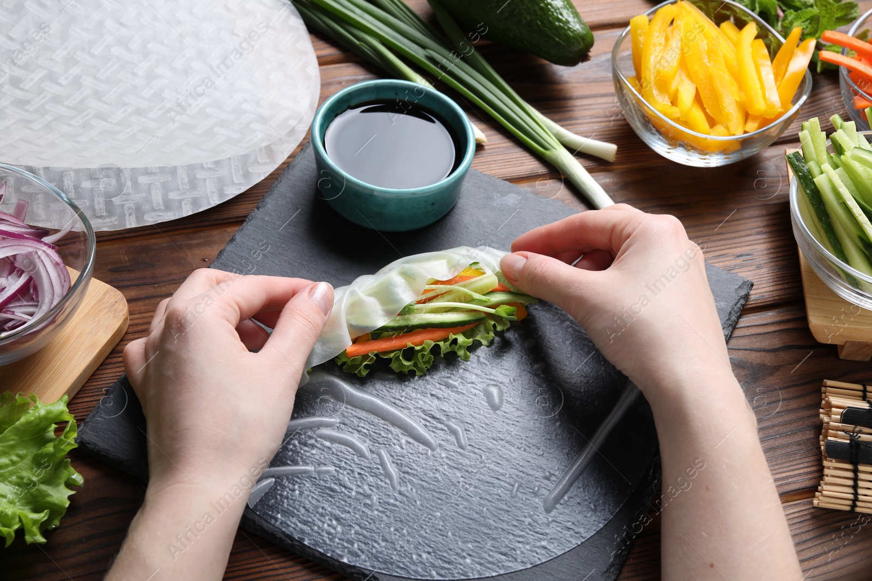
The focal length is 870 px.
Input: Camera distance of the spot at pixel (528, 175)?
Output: 54.4cm from the camera.
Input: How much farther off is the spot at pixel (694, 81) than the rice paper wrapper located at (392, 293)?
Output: Something like 7.1cm.
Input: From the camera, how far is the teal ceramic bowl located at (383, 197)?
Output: Estimated at 46.3cm.
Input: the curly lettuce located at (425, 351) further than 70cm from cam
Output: nope
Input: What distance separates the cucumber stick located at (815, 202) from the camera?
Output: Maybe 47.5cm.
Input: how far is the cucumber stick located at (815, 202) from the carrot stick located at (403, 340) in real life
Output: They're about 23.7cm apart.
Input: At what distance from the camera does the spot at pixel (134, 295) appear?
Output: Depth: 47.4cm.
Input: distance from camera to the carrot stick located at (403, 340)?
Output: About 45.3cm from the camera.
